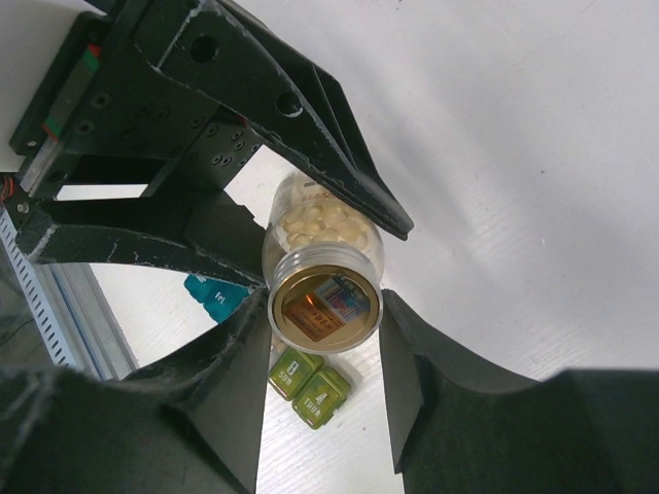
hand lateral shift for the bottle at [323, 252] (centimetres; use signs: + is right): -0.1
